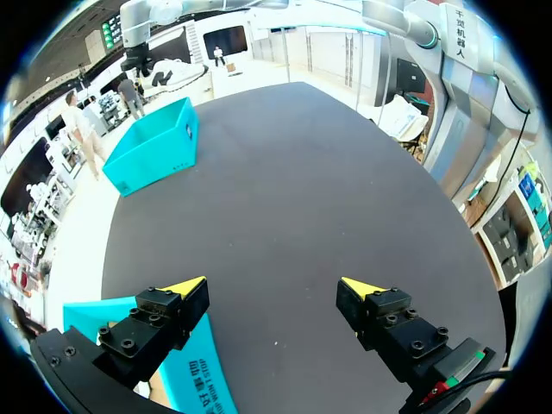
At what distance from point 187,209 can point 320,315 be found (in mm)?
360

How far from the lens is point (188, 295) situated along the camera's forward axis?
8.0cm

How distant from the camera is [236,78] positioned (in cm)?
406.9

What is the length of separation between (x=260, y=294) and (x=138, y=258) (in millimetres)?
304

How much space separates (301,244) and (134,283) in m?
0.374

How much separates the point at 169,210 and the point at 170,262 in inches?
5.67

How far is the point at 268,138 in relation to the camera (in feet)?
1.754

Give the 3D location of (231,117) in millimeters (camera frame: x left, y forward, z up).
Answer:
(177, 669, 386)

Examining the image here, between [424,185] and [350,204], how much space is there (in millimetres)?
257

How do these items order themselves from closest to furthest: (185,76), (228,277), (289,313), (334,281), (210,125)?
(289,313)
(334,281)
(228,277)
(185,76)
(210,125)

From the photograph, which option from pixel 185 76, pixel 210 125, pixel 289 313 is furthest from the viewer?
pixel 210 125

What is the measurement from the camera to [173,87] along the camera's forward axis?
431mm

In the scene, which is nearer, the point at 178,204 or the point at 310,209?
the point at 310,209

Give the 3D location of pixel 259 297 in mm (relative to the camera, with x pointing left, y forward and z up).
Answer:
(25, 273, -139)

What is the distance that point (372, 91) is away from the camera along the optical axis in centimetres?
148.7

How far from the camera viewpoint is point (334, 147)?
1.572ft

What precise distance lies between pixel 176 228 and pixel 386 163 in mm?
563

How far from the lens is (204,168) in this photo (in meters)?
0.484

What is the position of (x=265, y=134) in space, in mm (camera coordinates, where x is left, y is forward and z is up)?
(30, 549, 244)

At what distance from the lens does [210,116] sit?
0.717 meters

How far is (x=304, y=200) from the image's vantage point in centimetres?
37.9

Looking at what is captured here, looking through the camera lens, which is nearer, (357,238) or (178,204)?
(357,238)

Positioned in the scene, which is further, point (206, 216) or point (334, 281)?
point (206, 216)
